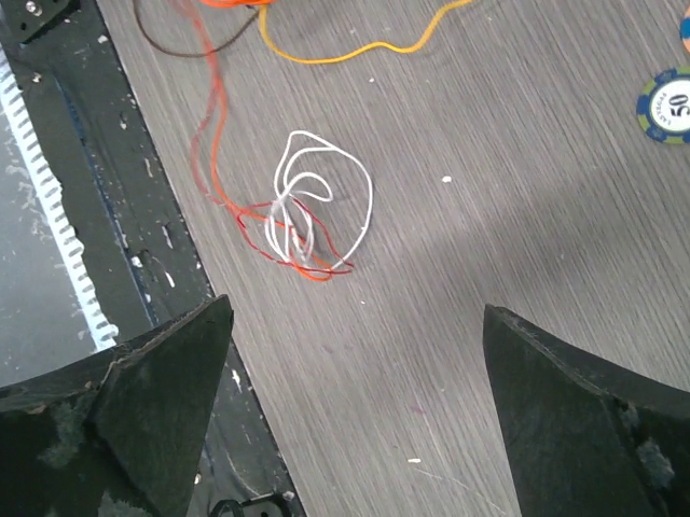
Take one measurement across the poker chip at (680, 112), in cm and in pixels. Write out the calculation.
True span ≈ 3.9 cm
Edges: (680, 68), (680, 142)
Apparent span = 142 - 68 = 74 px
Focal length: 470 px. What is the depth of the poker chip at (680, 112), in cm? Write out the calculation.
Distance from the camera = focal length × true span / apparent span = 470 × 3.9 / 74 = 24.8 cm
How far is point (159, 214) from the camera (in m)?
0.361
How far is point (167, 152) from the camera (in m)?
0.354
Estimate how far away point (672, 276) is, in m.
0.255
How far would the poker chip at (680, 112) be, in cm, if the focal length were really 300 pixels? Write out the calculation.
Distance from the camera = focal length × true span / apparent span = 300 × 3.9 / 74 = 15.8 cm
